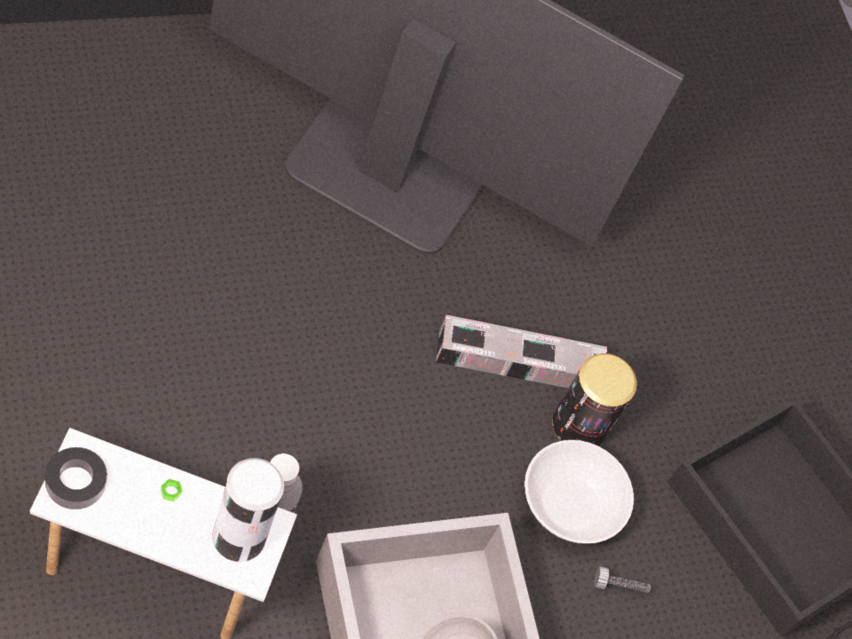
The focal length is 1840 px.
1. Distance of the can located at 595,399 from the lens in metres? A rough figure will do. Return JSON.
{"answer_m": 2.0}
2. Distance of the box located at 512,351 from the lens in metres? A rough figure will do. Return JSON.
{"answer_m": 2.1}
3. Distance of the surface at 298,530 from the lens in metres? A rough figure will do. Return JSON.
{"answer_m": 2.0}
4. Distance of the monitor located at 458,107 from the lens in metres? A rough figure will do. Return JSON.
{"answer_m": 2.1}
